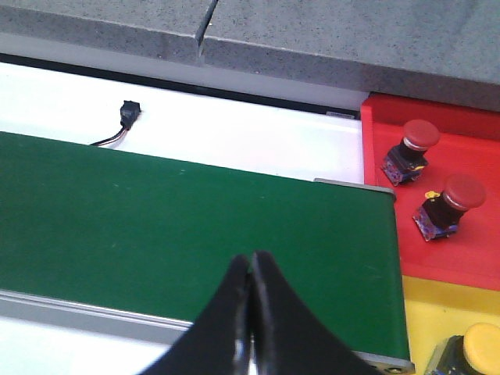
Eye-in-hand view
Q1. The red plastic tray at pixel column 466, row 258 stays where it is. Does the red button at pixel column 420, row 132 need to move up or down in the image to get there?
A1. down

Q2. How far should the yellow plastic tray at pixel column 441, row 308 move left/right, up/down and forward/back, in the camera's frame, to reach where the red plastic tray at pixel column 466, row 258 is?
A2. right: 4.3 cm, up: 4.1 cm, forward: 3.5 cm

Q3. The red button at pixel column 420, row 132 is the goal: which vertical direction on screen gets the yellow button at pixel column 481, row 339 there?
A3. up

Q4. Is the red button at pixel column 420, row 132 more than 7 cm in width?
A4. no

Q5. Does the yellow button at pixel column 481, row 339 need moving right or left to be centred horizontally in the frame?
A5. left

